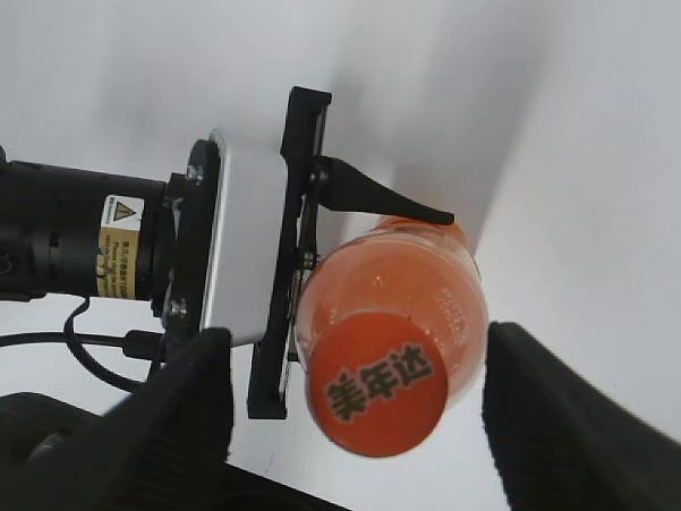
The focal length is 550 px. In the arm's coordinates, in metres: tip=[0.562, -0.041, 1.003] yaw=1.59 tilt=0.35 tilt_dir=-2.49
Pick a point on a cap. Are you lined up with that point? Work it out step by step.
Cap: pixel (377, 403)
Spot straight below the gripper: (359, 367)
Error right in the image ≈ 0.005 m
Error up in the image ≈ -0.004 m
Image right, in the arm's axes = (cos(yaw), sin(yaw)) = (cos(1.59), sin(1.59)) = (-0.019, 1.000)
Image up, in the arm's axes = (-sin(yaw), cos(yaw)) = (-1.000, -0.019)
Move = error right × image right + error up × image up = 0.005 × (-0.019, 1.000) + (-0.004) × (-1.000, -0.019) = (0.004, 0.005) m
Goal = tip + move = (0.562, -0.041) + (0.004, 0.005) = (0.566, -0.036) m
Distance to move = √(0.004² + 0.005²) = 0.006 m
Lined up (within 0.02 m)? 0.006 < 0.02, so yes
